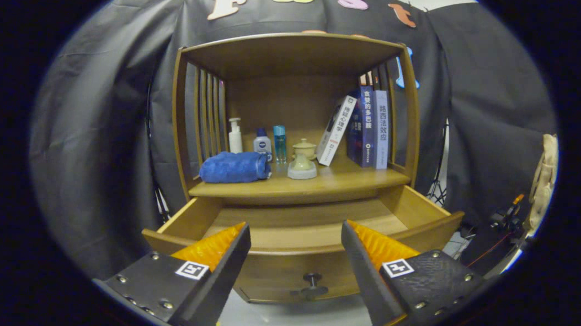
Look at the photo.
relative depth the wooden cabinet near (294, 117) wrt the point at (307, 185) = 28 centimetres
relative depth the point at (410, 90) wrt the point at (363, 231) = 20 centimetres
relative depth the point at (398, 131) wrt the point at (155, 131) = 14 centimetres
direct distance the point at (307, 185)–the point at (155, 131) = 68 centimetres
